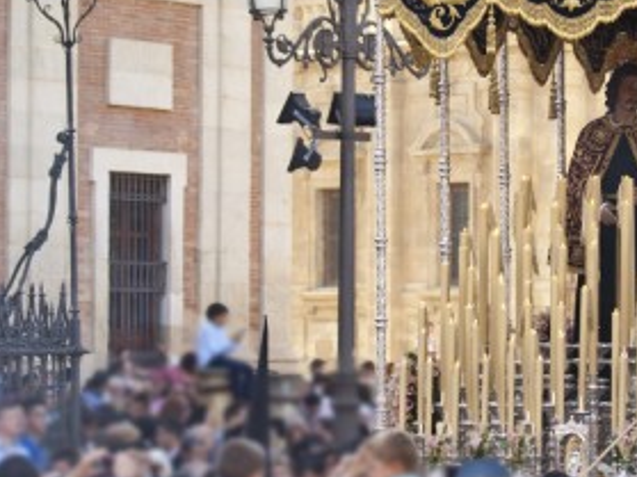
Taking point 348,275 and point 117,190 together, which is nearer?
point 348,275

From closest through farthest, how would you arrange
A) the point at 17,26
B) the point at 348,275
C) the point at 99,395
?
the point at 99,395 → the point at 348,275 → the point at 17,26

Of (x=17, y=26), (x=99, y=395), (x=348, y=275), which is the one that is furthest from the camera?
(x=17, y=26)

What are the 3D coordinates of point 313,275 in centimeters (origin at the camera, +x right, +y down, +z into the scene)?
(-7, 53, 4594)

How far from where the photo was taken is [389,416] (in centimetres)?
1729

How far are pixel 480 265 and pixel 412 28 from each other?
1.30m

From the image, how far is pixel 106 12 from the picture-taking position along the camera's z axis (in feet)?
89.8

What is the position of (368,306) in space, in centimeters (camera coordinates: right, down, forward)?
(70, 95, 4393)

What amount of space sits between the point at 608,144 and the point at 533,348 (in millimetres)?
1570

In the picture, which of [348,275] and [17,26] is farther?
[17,26]

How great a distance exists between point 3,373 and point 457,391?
2.64 meters

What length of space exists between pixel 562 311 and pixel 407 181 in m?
28.3

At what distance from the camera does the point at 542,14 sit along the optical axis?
1608 cm

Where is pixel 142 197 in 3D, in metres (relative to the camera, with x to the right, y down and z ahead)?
(-1.54, -0.36, 27.88)

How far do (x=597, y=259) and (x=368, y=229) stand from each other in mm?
30049

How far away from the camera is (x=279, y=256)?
2911 cm

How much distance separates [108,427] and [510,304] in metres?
4.42

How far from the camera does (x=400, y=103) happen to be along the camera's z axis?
144 ft

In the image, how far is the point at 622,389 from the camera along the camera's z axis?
15.6 m

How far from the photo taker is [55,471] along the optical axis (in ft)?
35.6

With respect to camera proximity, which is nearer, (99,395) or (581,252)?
(99,395)

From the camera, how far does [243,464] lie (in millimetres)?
9887

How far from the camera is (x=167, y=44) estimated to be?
2803cm
